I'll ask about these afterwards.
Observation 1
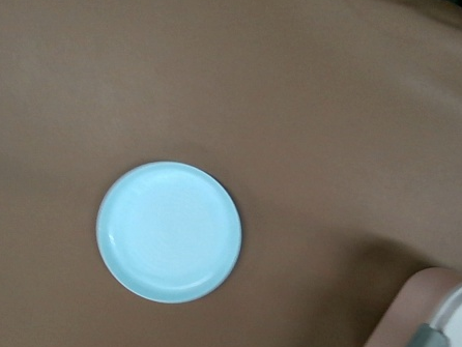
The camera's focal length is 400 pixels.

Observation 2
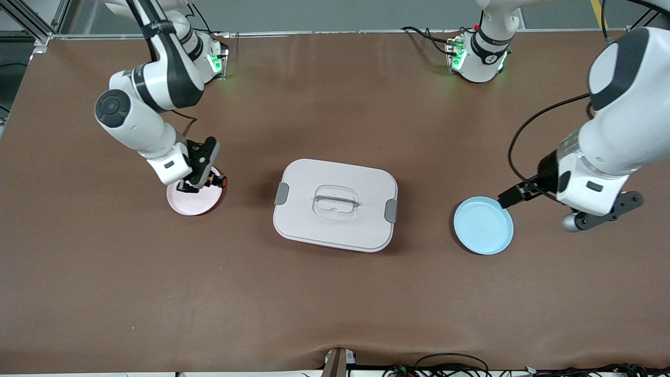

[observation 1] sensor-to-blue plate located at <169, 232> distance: 53 cm
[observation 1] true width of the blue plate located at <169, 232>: 19 cm
